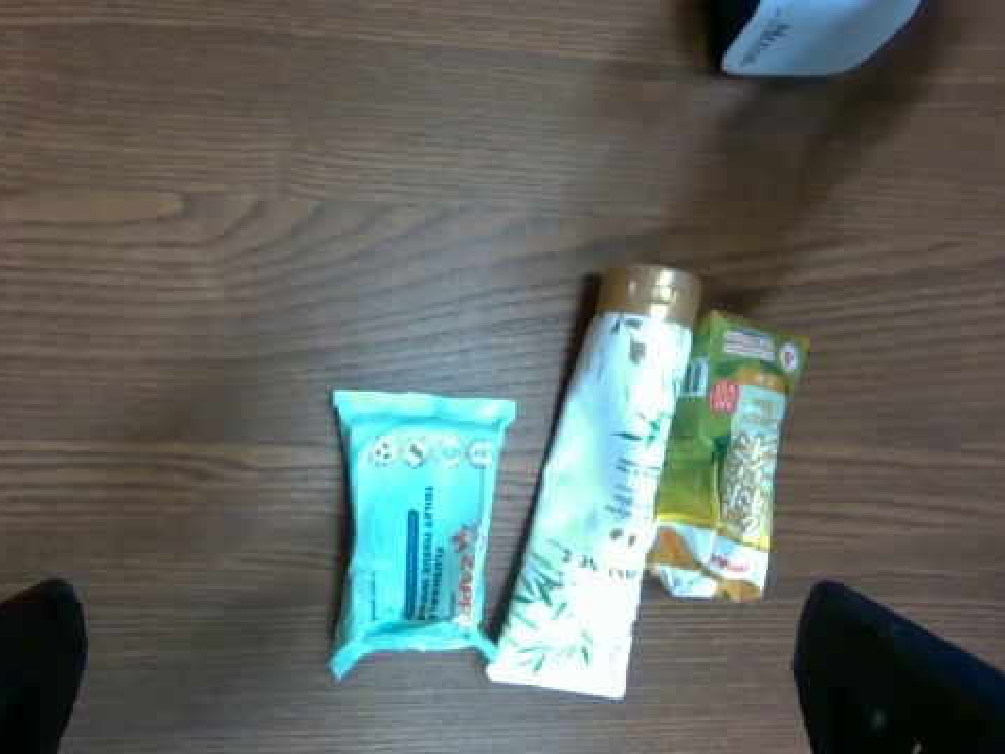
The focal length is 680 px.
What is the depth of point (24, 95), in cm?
32.9
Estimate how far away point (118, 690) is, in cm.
31.3
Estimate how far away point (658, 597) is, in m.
0.354
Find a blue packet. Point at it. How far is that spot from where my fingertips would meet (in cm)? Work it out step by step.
Where the fingertips would meet: pixel (422, 619), depth ≈ 9.5 cm
Blue packet: pixel (421, 440), depth ≈ 31.8 cm
Forward = object depth - fingertip depth = 31.8 - 9.5 = 22.3 cm
Right of the fingertips ≈ -0.3 cm
Down from the fingertips ≈ -0.5 cm
Distance = √(forward² + right² + down²) = √(22.3² + (-0.3)² + (-0.5)²) = 22.3 cm
